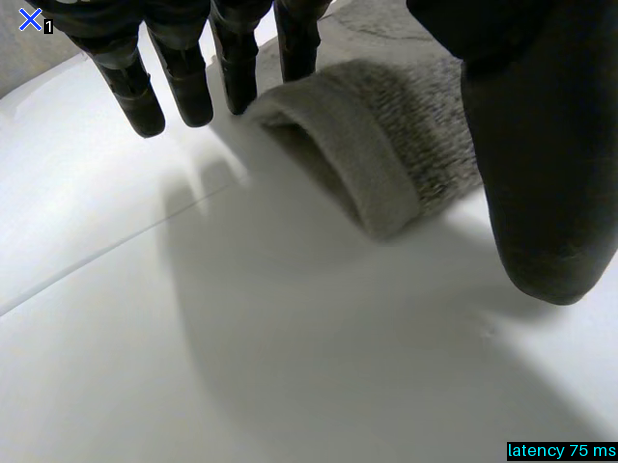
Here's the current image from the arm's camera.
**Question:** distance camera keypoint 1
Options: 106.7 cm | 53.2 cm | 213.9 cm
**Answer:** 53.2 cm

